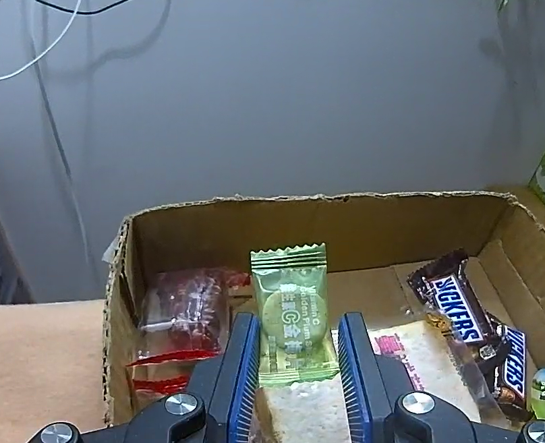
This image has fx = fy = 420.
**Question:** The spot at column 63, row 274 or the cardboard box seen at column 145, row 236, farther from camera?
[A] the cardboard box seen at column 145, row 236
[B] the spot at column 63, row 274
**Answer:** [B] the spot at column 63, row 274

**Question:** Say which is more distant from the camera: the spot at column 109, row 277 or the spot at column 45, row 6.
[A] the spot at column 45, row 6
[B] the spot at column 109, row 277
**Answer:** [A] the spot at column 45, row 6

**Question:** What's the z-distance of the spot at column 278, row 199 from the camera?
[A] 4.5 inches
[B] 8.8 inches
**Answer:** [B] 8.8 inches

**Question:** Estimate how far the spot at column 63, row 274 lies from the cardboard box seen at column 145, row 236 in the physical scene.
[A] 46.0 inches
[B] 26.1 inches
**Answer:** [B] 26.1 inches

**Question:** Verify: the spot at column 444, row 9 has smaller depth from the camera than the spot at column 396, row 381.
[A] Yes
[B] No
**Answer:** [B] No

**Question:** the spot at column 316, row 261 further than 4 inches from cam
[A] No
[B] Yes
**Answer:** [B] Yes

